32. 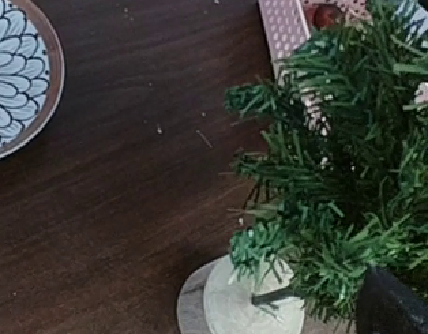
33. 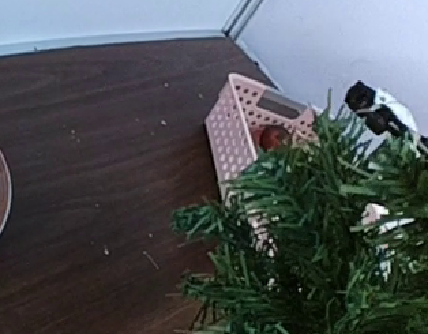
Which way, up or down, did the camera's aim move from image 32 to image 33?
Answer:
Up
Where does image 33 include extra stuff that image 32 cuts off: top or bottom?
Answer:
Top
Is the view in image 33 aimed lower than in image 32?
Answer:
No
